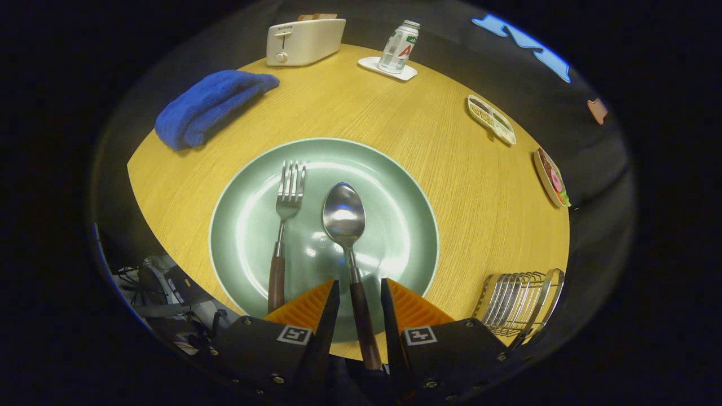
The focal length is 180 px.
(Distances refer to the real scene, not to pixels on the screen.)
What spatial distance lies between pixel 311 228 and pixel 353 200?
0.049m

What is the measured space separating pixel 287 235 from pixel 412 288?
126 mm

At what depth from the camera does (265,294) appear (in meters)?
0.124

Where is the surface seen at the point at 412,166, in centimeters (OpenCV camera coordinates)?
(5.9, -5.7, 22.0)

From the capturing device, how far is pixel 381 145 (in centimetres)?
22.0

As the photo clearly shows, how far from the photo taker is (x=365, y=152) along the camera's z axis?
177 mm

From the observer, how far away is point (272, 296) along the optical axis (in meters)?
0.109

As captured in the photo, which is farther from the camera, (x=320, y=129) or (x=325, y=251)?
(x=320, y=129)

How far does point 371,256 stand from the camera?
16.2 centimetres

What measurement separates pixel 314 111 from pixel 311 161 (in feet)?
0.359

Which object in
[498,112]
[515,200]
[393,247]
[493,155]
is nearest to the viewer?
[393,247]

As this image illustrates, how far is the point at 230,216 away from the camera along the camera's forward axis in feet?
0.439

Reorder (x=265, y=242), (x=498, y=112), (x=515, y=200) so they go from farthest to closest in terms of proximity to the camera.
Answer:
(x=498, y=112)
(x=515, y=200)
(x=265, y=242)

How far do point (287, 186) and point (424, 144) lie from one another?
0.197m

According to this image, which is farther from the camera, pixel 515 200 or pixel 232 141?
pixel 515 200

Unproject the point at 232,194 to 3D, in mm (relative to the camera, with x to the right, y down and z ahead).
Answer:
(-123, -12, 133)

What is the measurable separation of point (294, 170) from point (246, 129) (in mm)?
117

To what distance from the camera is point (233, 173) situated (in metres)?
0.159

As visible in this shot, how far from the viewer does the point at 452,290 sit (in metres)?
0.172

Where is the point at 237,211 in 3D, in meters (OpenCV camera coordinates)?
(-0.121, 0.006, 0.139)

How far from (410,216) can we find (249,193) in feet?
0.523

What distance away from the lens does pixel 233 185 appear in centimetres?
13.2

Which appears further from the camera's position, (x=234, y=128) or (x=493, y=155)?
(x=493, y=155)
